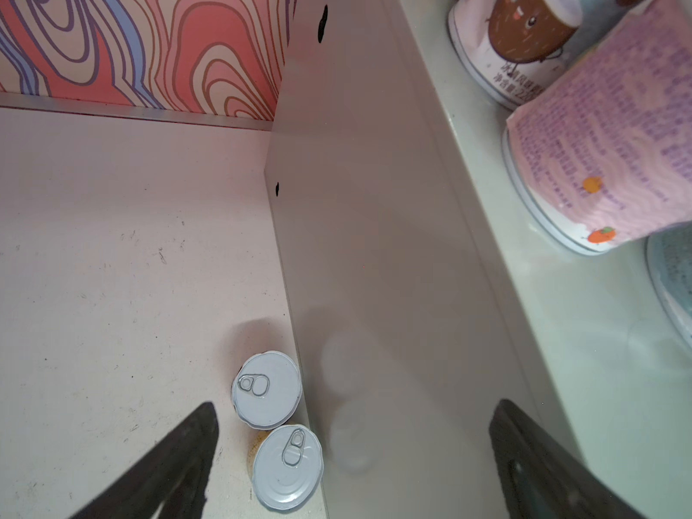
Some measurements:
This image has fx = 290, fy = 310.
the can at <268, 381> - width (mm): 73
the can at <268, 381> range from camera (mm): 322
